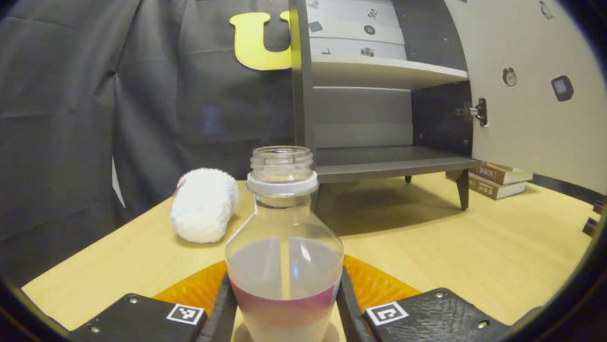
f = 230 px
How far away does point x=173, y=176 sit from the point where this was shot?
I'd say 32.6 inches.

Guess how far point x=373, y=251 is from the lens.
Around 14.0 inches.

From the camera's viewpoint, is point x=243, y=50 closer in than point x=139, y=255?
No

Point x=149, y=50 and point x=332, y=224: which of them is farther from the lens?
Point x=149, y=50 is further.

